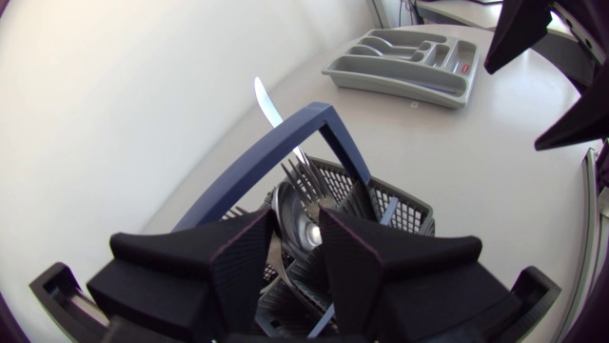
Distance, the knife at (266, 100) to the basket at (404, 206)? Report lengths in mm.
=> approximately 172 mm
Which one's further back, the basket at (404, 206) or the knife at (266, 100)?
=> the knife
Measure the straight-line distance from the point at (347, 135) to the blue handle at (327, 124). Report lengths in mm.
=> approximately 23 mm
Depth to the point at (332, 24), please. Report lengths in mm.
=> approximately 835 mm
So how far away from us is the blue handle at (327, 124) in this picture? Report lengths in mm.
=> approximately 130 mm
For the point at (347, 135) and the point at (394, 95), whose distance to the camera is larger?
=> the point at (394, 95)
